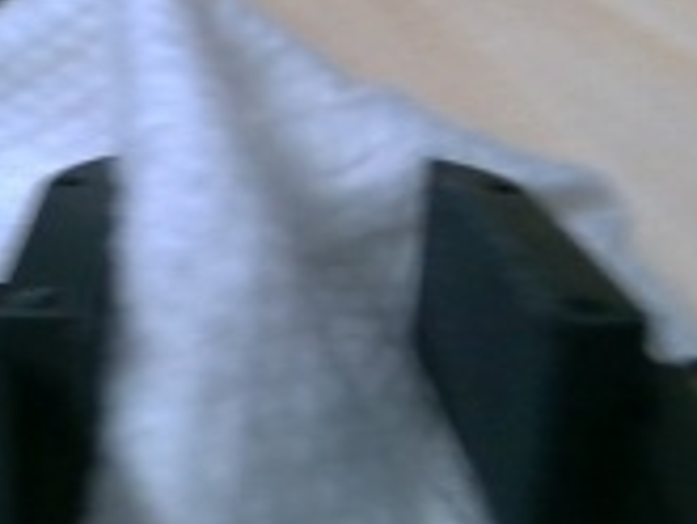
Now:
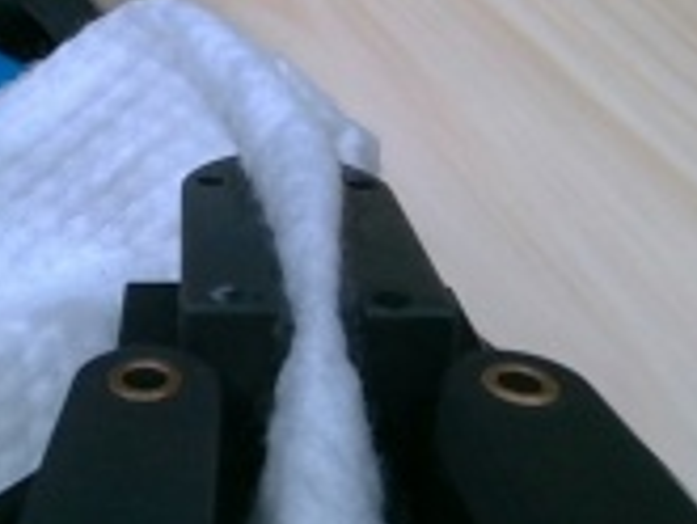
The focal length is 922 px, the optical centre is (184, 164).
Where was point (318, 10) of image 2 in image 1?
out of view
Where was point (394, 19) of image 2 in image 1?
out of view
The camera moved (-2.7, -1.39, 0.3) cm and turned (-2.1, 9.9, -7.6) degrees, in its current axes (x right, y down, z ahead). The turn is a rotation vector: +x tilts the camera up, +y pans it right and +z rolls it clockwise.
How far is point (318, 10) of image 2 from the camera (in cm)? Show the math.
Match in image 1: out of view, so can't triangulate
Depth by eye: about 18.4 cm
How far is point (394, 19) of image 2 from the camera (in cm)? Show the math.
Match in image 1: out of view, so can't triangulate
Depth by eye: about 18.2 cm
